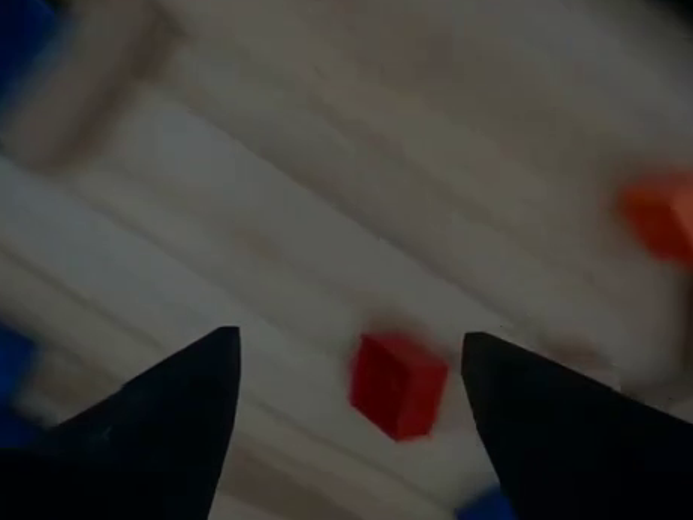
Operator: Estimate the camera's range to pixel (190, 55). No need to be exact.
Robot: about 189 mm
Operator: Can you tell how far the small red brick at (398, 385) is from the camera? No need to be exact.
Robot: about 187 mm
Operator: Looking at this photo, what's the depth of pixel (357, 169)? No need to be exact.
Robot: about 201 mm
